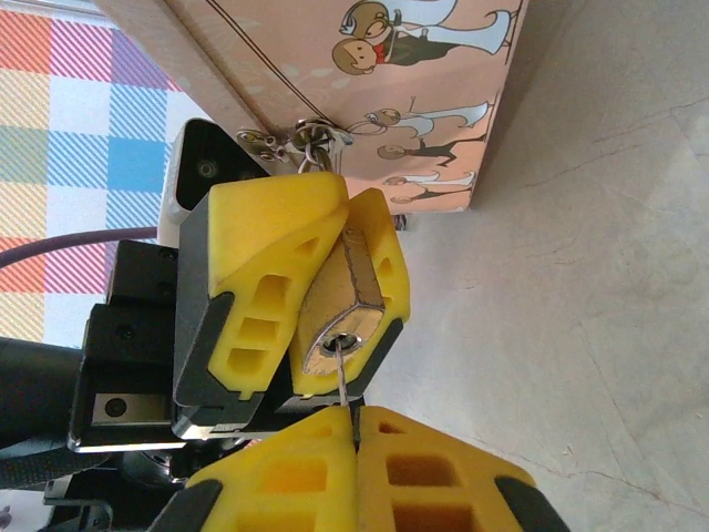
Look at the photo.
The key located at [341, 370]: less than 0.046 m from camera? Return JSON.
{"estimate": false}
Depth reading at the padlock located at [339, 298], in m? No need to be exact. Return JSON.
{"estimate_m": 0.10}
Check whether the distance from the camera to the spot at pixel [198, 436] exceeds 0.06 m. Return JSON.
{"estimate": true}
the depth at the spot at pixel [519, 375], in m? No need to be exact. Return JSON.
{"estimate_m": 0.20}
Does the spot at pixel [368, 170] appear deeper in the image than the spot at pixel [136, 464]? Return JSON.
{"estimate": false}
